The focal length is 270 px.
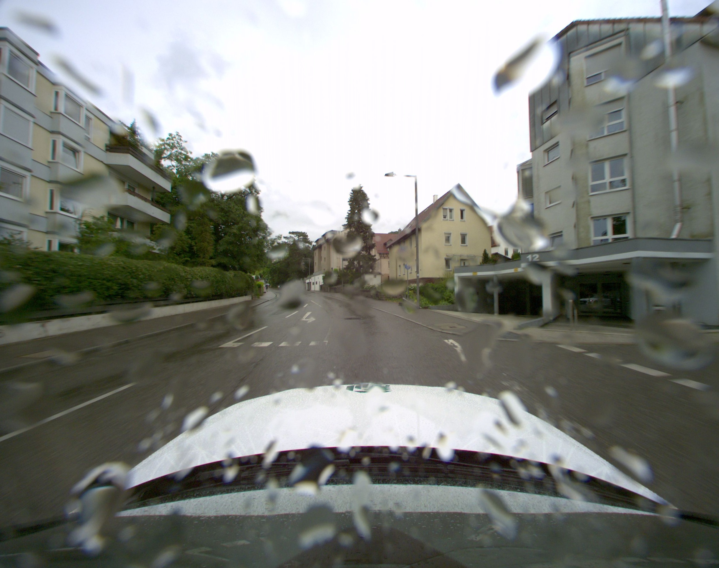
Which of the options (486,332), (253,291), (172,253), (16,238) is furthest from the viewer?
(253,291)

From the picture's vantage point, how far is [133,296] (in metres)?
10.5

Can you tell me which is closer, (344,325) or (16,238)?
(344,325)

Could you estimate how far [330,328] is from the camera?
9.82 meters

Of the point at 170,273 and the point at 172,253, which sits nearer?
the point at 170,273

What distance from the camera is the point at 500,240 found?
60237 mm

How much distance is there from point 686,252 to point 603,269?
3103 mm

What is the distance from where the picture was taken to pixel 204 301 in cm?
1695

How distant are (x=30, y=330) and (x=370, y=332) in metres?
9.12

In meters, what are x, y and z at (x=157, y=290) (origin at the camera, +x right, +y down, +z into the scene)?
(-9.09, 0.36, 11.82)

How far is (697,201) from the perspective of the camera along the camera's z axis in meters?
10.3

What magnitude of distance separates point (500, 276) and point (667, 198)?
7928 millimetres

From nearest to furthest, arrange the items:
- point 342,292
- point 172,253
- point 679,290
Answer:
point 679,290 → point 172,253 → point 342,292

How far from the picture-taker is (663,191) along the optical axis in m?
11.3

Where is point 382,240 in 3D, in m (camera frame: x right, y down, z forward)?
(3.49, -7.87, 51.79)

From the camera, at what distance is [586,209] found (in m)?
13.2

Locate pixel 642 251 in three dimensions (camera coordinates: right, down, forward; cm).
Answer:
(971, -105, 939)

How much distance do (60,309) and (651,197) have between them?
73.7 ft

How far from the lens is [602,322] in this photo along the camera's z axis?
1268cm

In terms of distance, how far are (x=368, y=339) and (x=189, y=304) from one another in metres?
12.4

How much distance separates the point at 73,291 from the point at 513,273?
18.9m

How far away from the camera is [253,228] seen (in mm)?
25546

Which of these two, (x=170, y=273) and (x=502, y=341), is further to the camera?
(x=170, y=273)
